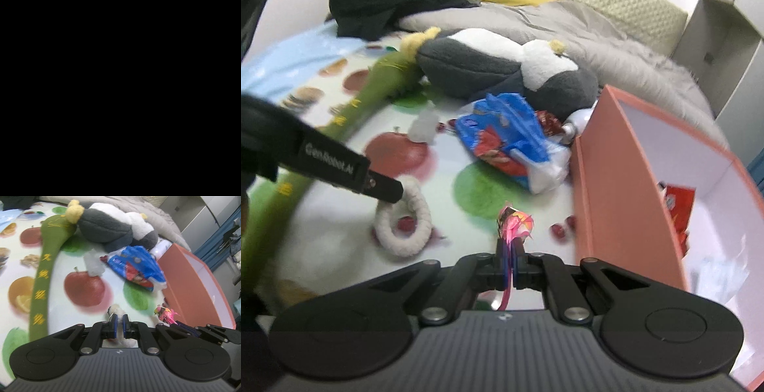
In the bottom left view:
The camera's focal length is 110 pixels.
1. Please identify which of the salmon box at (180, 280) and the white fluffy scrap at (93, 264) is nearest the camera. Reply in plain English.
Measured from the camera, the closer of the salmon box at (180, 280) and the white fluffy scrap at (93, 264) is the white fluffy scrap.
2. Please identify which of the long green plush at (43, 274) and the blue snack bag at (135, 267) is nearest the camera. Reply in plain English.
Measured from the camera, the closer of the long green plush at (43, 274) and the blue snack bag at (135, 267) is the long green plush.
3. Please identify which of the point at (61, 225) and the point at (53, 332) is nearest the camera. Reply in plain English.
Measured from the camera, the closer of the point at (61, 225) and the point at (53, 332) is the point at (53, 332).
4. Please identify which of the point at (204, 264) and the point at (113, 288) is nearest the camera. Reply in plain English.
Measured from the camera, the closer of the point at (204, 264) and the point at (113, 288) is the point at (113, 288).
5. Please identify which of the point at (53, 312) and the point at (143, 280) is nearest the camera. Reply in plain English.
Measured from the camera, the closer of the point at (53, 312) and the point at (143, 280) is the point at (53, 312).
